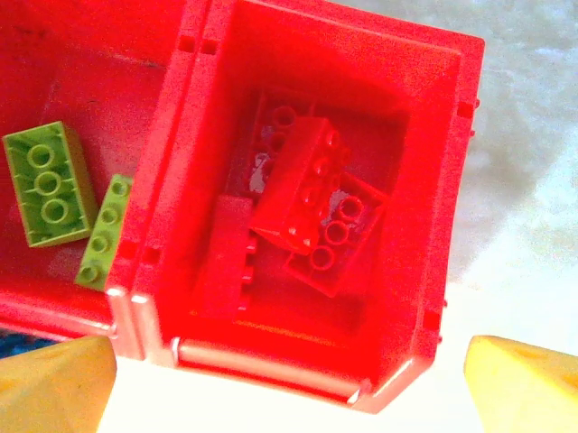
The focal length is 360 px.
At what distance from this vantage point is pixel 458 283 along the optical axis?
0.220 m

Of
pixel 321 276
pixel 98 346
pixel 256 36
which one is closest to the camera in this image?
pixel 98 346

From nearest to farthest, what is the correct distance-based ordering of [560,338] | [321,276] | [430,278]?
1. [430,278]
2. [321,276]
3. [560,338]

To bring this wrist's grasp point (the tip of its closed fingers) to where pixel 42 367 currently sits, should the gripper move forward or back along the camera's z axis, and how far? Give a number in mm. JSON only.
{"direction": "back", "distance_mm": 22}

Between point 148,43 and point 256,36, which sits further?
point 148,43

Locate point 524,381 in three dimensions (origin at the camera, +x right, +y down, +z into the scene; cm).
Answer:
(4.9, 3.3, 7.3)

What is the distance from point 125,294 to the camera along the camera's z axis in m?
0.136

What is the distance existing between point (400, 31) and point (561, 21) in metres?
0.174

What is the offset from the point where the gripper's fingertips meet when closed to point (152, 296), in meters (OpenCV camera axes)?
(-0.053, -0.006, 0.043)

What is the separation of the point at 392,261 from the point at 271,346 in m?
0.074

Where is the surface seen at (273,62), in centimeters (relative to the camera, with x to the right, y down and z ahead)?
(-0.8, -8.2, 18.4)

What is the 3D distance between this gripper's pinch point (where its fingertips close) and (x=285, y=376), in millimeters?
89

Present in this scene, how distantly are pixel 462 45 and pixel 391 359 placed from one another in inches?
5.52

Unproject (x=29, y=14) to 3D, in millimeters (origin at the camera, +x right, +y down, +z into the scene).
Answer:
(-140, -111, 190)

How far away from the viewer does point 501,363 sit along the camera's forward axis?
0.080 metres

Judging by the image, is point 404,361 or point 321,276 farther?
point 321,276

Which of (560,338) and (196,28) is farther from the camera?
(560,338)

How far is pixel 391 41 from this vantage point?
0.155 meters

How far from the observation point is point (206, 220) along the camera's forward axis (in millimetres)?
180

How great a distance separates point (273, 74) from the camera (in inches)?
7.57

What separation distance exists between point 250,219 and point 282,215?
0.026 metres

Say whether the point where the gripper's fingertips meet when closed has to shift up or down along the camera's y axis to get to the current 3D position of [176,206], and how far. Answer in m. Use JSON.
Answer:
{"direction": "up", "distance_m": 0.041}

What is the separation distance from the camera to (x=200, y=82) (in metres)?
0.145

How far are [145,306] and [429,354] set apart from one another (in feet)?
0.369

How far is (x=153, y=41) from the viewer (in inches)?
7.78

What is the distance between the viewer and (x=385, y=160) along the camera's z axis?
22.3 cm

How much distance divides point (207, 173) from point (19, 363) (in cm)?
10.7
